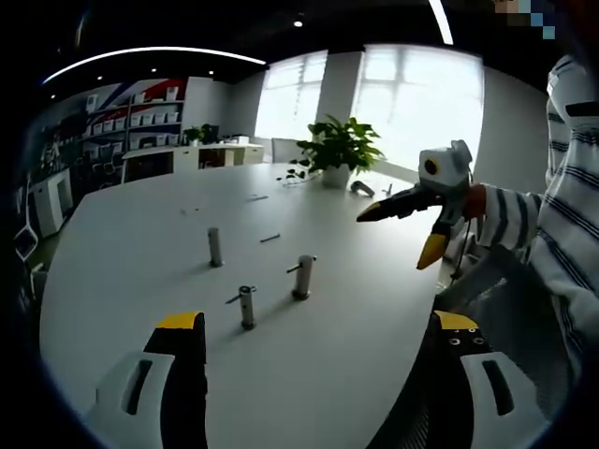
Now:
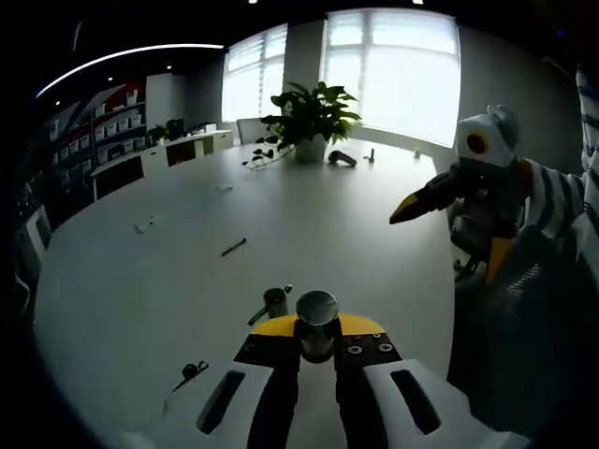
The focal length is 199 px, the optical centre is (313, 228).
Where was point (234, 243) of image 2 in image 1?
[266, 238]
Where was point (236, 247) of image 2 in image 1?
[266, 240]
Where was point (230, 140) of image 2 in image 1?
[260, 156]
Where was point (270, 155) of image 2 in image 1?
[301, 176]
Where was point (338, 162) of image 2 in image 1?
[358, 191]
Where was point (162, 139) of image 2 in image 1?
[196, 141]
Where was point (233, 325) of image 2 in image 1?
[264, 285]
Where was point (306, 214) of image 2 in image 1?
[326, 226]
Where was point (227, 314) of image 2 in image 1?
[261, 278]
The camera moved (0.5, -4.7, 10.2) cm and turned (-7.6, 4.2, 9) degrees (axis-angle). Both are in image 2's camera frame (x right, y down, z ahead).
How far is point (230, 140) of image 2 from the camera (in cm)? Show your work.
In image 1: (260, 156)
Lens distortion: too large to triangulate
Depth ≈ 280.8 cm
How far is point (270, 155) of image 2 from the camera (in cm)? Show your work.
In image 1: (301, 176)
Lens distortion: small
Without the rotation = (301, 176) rotated by (7.6, -4.2, -9) degrees = (275, 150)
Parallax in x = 275 - 270 = 5 px, too small to triangulate
Depth ≈ 64.8 cm
